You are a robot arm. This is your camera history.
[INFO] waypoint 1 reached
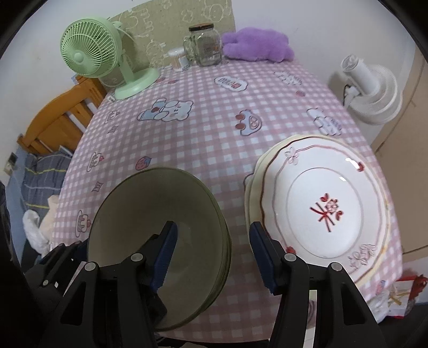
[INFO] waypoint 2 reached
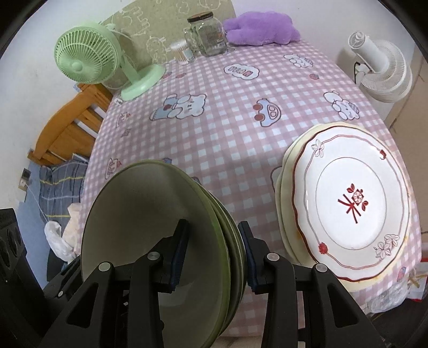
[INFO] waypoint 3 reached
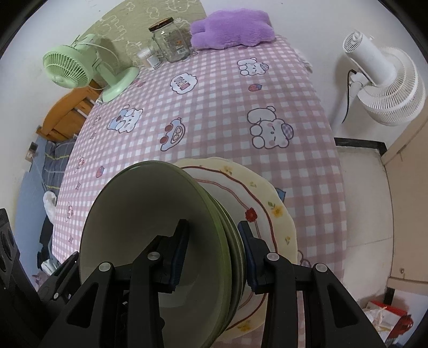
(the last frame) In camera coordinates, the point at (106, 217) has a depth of 11 cm.
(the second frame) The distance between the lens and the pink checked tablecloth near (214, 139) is 26 cm.
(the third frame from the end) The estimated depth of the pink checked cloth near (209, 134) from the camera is 27 cm.
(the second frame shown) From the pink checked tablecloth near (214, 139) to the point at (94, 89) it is 58 cm.
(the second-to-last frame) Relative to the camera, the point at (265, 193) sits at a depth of 20 cm.
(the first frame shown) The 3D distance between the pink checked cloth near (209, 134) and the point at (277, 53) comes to 38 cm.
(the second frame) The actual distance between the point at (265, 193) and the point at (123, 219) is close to 17 cm.
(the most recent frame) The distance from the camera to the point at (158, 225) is 13 cm.
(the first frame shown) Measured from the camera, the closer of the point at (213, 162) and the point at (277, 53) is the point at (213, 162).
